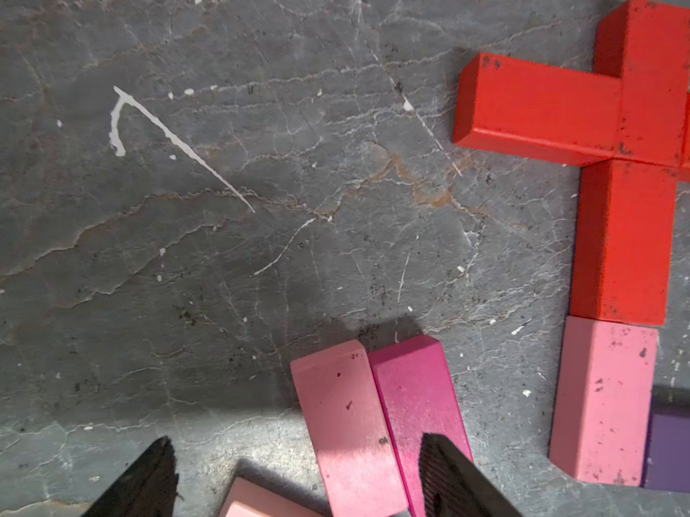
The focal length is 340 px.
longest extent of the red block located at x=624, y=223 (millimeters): 59
